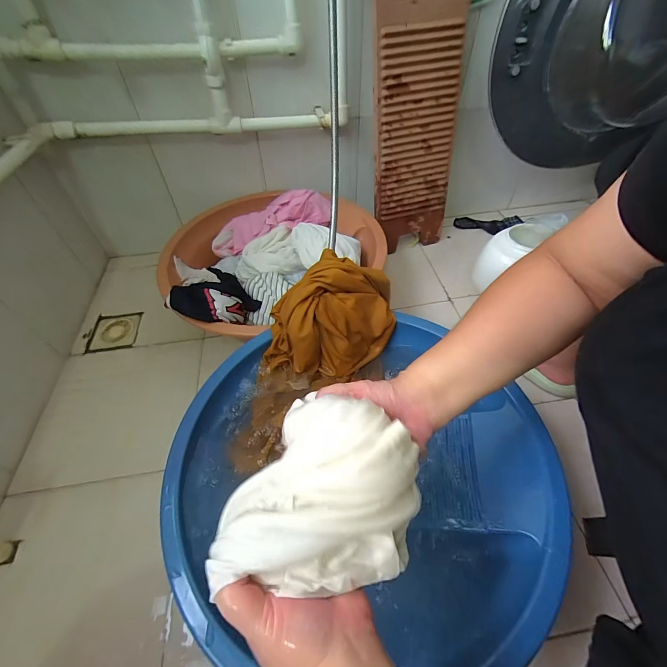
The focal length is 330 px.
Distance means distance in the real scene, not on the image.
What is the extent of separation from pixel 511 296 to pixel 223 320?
0.47 metres

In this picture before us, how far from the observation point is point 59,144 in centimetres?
72.4

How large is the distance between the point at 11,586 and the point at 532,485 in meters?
0.75

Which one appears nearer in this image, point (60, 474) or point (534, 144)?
point (60, 474)

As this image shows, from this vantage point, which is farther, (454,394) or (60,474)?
(60,474)

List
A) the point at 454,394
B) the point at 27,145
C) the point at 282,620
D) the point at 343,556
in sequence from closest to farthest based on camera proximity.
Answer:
the point at 282,620, the point at 343,556, the point at 454,394, the point at 27,145

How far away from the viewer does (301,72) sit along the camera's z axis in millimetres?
717

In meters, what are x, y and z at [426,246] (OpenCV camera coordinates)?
(0.270, -0.251, 0.954)

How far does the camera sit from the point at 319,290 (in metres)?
0.53

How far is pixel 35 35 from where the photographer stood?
56.5cm

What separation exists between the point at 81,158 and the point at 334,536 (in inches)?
37.74

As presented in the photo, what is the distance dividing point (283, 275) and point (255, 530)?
57.9 centimetres

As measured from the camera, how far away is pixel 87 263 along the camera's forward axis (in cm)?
87.3

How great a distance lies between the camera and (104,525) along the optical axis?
52.6 cm

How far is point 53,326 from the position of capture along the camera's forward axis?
781 mm

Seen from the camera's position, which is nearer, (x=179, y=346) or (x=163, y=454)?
(x=163, y=454)

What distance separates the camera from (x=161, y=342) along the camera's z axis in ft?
2.56

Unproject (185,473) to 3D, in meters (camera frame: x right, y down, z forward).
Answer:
(-0.196, 0.186, 0.436)

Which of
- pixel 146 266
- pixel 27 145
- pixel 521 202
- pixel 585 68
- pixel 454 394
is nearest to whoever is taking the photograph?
pixel 454 394

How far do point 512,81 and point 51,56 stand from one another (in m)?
0.83

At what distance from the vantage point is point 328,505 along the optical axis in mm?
221

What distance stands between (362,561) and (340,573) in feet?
0.06

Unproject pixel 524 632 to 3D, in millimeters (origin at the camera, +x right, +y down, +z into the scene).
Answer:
(183, 287, 316)
